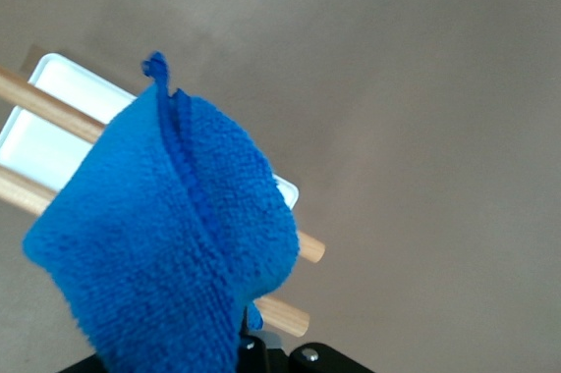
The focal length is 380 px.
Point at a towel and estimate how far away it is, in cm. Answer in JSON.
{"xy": [163, 245], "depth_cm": 9.8}
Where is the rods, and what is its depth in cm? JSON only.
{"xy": [22, 96], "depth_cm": 20.4}
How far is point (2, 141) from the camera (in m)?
0.302
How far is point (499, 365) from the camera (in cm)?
41.0
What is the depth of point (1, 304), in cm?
31.6
